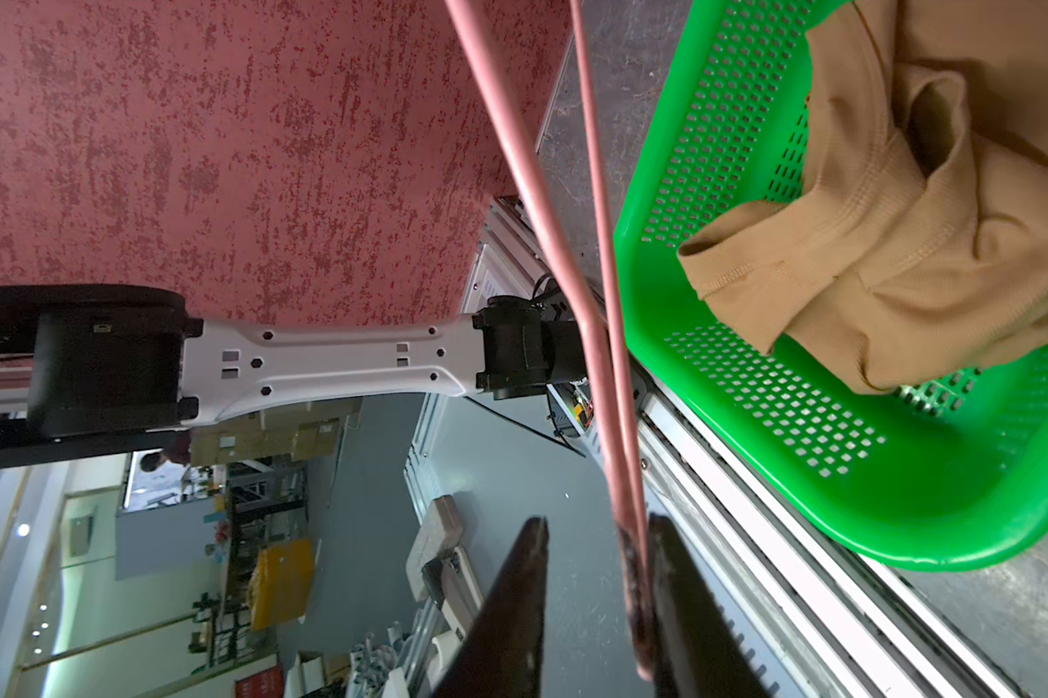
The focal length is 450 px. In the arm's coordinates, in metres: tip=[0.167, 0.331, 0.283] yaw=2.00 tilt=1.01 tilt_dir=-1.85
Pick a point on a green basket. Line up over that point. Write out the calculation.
Green basket: at (936, 474)
Where the gripper would land: (946, 423)
Gap right in the picture ≈ 0.004 m
Gap up in the picture ≈ -0.020 m
Picture right, in the arm's axes = (cos(yaw), sin(yaw)) = (cos(2.00), sin(2.00)) = (-0.416, 0.909)
Picture up, in the arm's axes = (-sin(yaw), cos(yaw)) = (-0.909, -0.416)
Move = gap right * picture right + gap up * picture up = 0.004 * (-0.416, 0.909) + (-0.020) * (-0.909, -0.416) = (0.017, 0.012) m
New position = tip + move = (0.167, 0.331) + (0.017, 0.012) = (0.184, 0.343) m
Distance to move = sqrt(0.017^2 + 0.012^2) = 0.021 m
Lined up before the move (within 0.02 m)? 0.021 >= 0.02, so no
